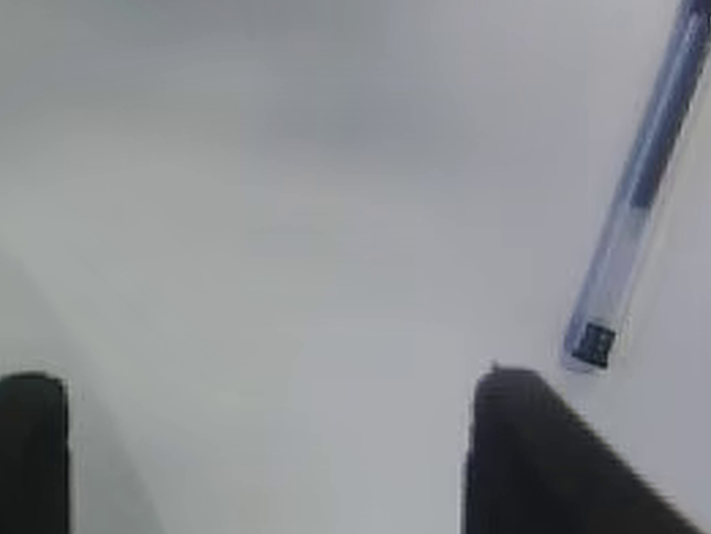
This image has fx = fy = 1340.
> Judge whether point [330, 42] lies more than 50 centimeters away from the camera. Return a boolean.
False
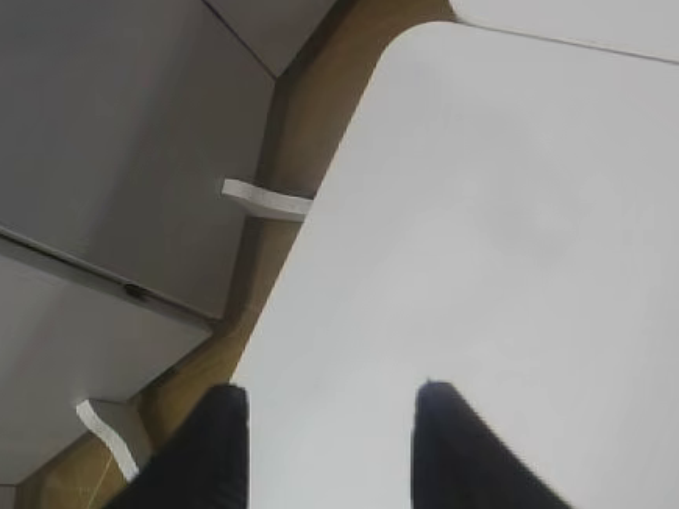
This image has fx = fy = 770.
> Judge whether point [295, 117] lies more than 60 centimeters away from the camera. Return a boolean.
True
